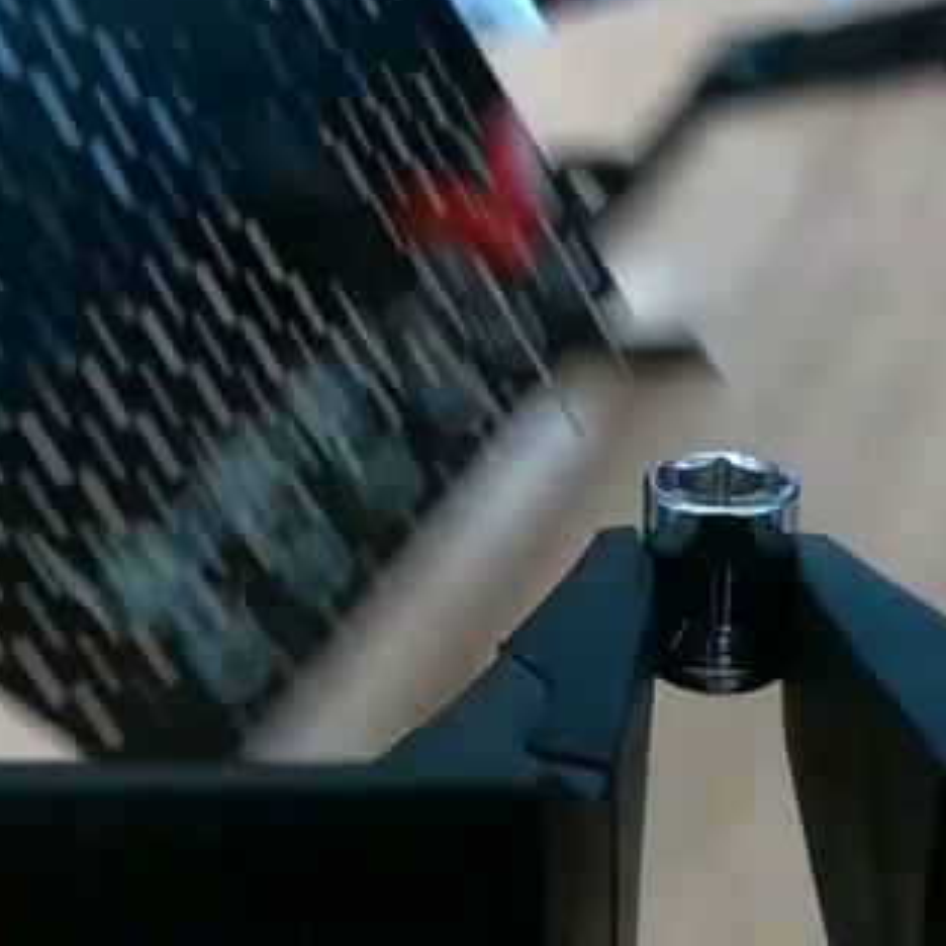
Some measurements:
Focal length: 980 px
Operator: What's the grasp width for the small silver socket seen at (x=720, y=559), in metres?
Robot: 0.012 metres.
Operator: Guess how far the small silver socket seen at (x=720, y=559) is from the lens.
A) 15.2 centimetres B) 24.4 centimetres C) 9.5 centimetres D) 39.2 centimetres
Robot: C
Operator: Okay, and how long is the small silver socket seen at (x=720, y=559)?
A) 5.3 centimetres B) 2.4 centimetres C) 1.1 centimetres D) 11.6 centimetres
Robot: B
